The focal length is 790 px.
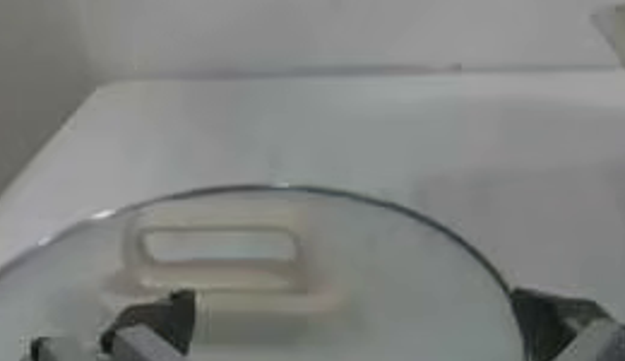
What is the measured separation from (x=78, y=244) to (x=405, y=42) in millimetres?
342

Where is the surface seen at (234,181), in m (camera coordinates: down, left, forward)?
(0.000, 0.052, 0.528)

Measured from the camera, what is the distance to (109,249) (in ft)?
1.51

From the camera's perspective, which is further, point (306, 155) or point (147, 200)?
point (306, 155)

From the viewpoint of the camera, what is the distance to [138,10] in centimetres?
68.0

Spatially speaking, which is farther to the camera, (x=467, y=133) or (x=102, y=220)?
(x=467, y=133)

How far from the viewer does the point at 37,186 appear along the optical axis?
0.54 m

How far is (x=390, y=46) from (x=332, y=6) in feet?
0.20

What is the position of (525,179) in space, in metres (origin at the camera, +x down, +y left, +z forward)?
(-0.002, -0.138, 0.513)

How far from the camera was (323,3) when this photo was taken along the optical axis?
2.195 ft

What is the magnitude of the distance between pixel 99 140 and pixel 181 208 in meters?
0.25

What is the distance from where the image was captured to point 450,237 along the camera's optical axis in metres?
0.44

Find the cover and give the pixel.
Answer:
(332, 270)

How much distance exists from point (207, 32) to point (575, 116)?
31.6cm

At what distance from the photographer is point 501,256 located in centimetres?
43.7

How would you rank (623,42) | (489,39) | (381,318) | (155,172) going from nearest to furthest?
1. (623,42)
2. (381,318)
3. (155,172)
4. (489,39)

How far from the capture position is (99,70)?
2.319 ft

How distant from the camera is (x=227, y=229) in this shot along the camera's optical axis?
350mm
